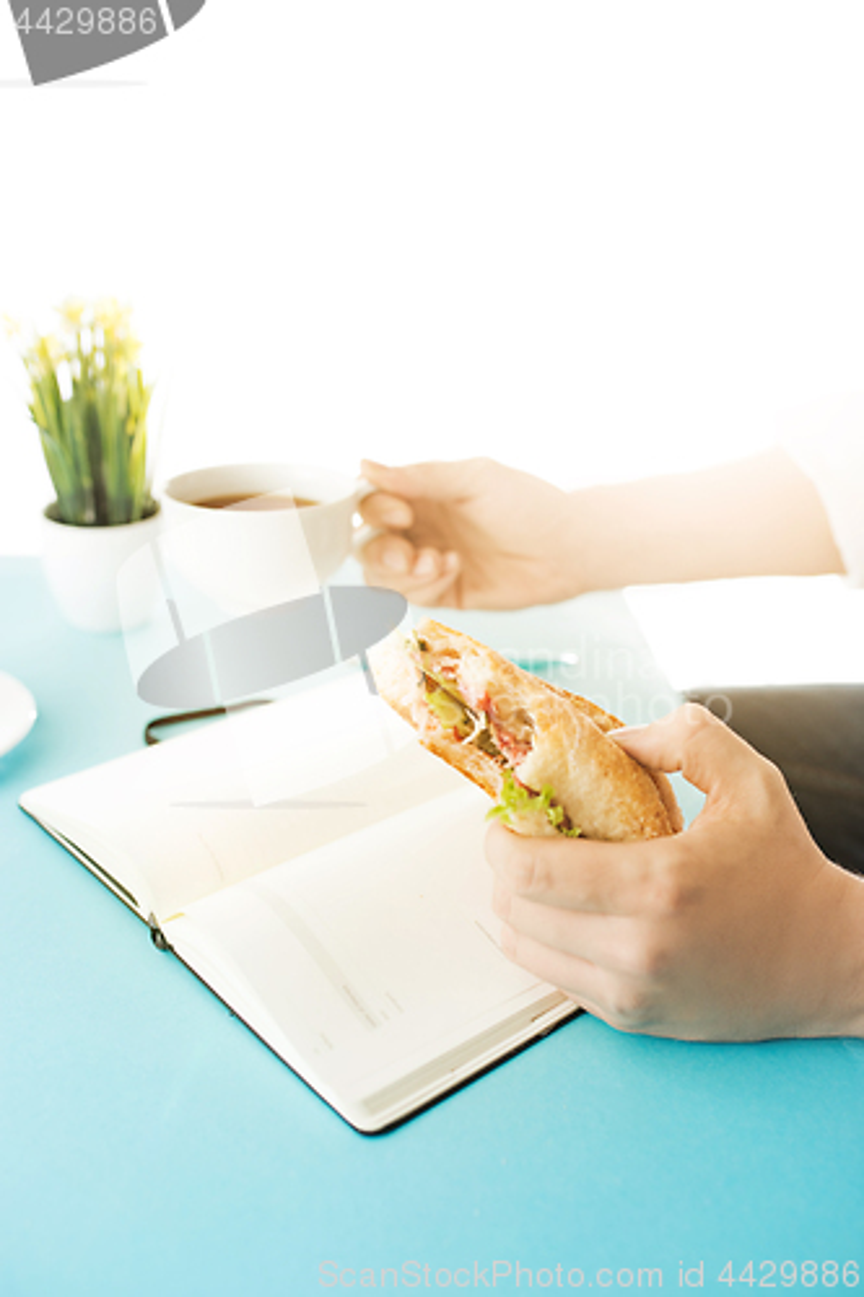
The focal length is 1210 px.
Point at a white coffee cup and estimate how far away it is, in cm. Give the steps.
Pixel: (258, 533)
Opposite edges: (162, 543), (351, 520)
Apparent size = sqrt((351 - 162)^2 + (543 - 520)^2) = 190 px
True size ≈ 10.4 cm
Distance = focal length * true size / apparent size = 1210 * 10.4 / 190 = 66.2 cm
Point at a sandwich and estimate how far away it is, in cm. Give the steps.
Pixel: (522, 740)
Opposite edges: (377, 647), (668, 833)
Apparent size = sqrt((668 - 377)^2 + (833 - 647)^2) = 345 px
True size ≈ 14.2 cm
Distance = focal length * true size / apparent size = 1210 * 14.2 / 345 = 49.8 cm
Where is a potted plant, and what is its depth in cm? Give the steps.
Pixel: (94, 460)
Opposite edges: (81, 302), (102, 629)
Apparent size = sqrt((102 - 81)^2 + (629 - 302)^2) = 328 px
True size ≈ 19.6 cm
Distance = focal length * true size / apparent size = 1210 * 19.6 / 328 = 72.3 cm
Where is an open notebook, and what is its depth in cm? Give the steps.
Pixel: (317, 891)
Opposite edges: (141, 750), (509, 1051)
Apparent size = sqrt((509 - 141)^2 + (1051 - 750)^2) = 475 px
True size ≈ 20.0 cm
Distance = focal length * true size / apparent size = 1210 * 20.0 / 475 = 50.9 cm
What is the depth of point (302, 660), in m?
0.641
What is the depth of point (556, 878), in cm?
43.8
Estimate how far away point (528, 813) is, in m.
0.461
